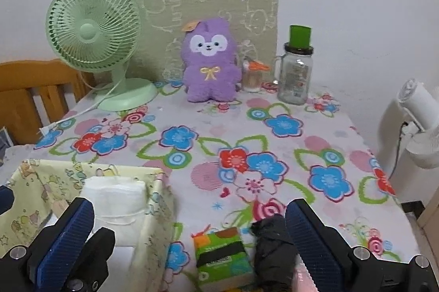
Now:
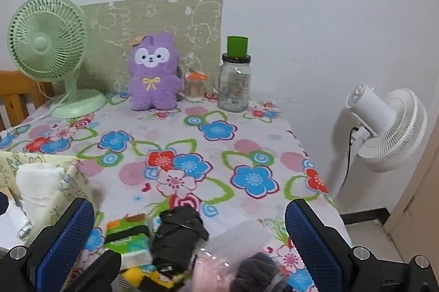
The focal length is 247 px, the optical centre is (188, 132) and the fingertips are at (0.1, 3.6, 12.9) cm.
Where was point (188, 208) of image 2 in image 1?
[279, 218]
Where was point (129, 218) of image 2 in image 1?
[219, 233]
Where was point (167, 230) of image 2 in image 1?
[271, 248]
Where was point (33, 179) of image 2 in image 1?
[106, 197]
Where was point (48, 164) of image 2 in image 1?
[123, 179]
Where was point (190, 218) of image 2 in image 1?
[286, 230]
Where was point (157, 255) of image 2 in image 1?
[264, 278]
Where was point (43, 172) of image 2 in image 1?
[120, 190]
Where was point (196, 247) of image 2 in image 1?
[296, 263]
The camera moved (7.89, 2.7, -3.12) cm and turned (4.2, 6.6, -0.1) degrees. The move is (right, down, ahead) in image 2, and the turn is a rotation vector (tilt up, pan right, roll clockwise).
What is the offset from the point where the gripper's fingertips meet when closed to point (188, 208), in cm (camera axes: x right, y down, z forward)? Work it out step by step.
Same point in image 1: (279, 218)
Lens distortion: too large to triangulate
Estimated depth ≈ 29.6 cm
Right of the camera ≈ -0.1 cm
Down from the camera ≈ 9.4 cm
Offset = (right, down, depth) - fingertips = (-0.1, 9.4, 29.6) - (0.1, 3.6, 12.9) = (-0.2, 5.8, 16.7) cm
Would closing now pinch that exact spot? no
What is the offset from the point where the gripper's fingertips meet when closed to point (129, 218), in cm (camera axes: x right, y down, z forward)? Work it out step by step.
Same point in image 1: (219, 233)
Lens distortion: too large to triangulate
Estimated depth ≈ 28.7 cm
Right of the camera ≈ -7.4 cm
Down from the camera ≈ 10.7 cm
Offset = (right, down, depth) - fingertips = (-7.4, 10.7, 28.7) - (0.1, 3.6, 12.9) = (-7.5, 7.1, 15.8) cm
Would closing now pinch that exact spot? no
